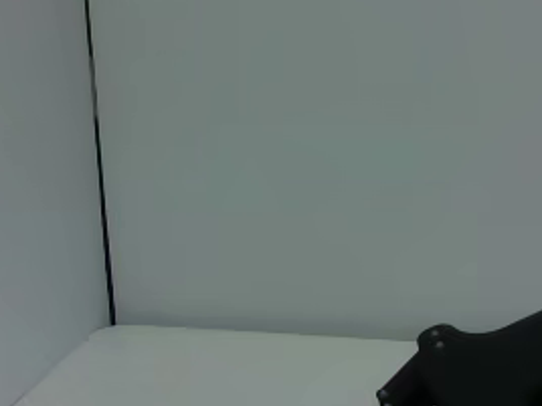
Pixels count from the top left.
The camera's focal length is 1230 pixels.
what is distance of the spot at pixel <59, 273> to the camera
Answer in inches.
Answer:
Somewhere near 33.1 in.
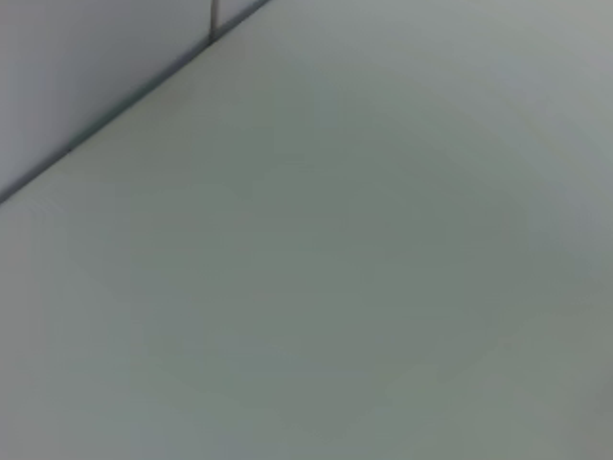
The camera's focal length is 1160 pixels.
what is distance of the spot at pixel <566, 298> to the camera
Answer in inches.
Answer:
Somewhere near 16.3 in.
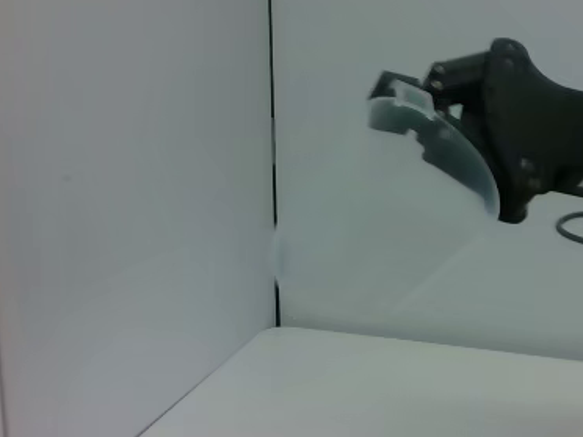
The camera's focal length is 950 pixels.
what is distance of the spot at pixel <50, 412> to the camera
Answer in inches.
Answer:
Somewhere near 23.3 in.
